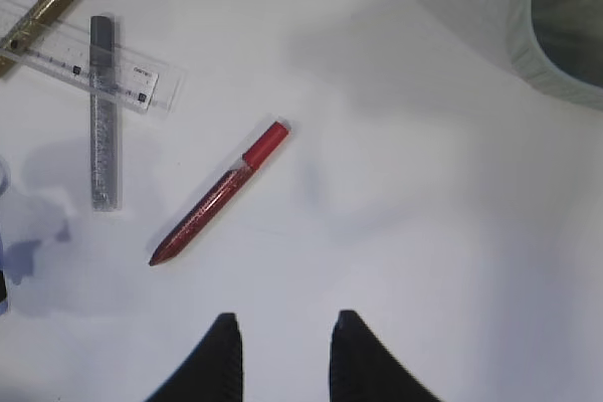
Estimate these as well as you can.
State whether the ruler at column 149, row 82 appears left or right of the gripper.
Left.

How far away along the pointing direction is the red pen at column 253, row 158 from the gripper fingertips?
Around 0.207 metres.

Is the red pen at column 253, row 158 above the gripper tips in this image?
Yes.

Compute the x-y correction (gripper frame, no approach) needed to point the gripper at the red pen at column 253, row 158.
0.016 metres left and 0.021 metres down.

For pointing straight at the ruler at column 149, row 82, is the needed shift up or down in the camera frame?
Up.

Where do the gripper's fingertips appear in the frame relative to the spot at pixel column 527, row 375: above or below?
Above.

